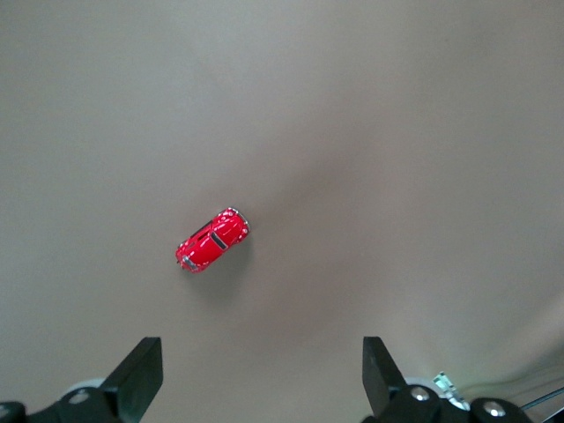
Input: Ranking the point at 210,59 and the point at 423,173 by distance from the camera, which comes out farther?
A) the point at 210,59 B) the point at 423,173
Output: B)
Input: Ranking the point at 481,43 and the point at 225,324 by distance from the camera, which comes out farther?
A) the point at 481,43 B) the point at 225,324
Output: B)
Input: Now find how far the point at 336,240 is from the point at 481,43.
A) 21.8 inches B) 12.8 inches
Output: B)
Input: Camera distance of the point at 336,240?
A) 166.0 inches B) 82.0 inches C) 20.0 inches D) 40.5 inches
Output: C)
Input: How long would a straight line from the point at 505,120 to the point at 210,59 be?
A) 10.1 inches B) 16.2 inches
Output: B)
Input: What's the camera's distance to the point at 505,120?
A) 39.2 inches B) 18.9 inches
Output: B)
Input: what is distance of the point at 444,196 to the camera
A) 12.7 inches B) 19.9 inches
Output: B)
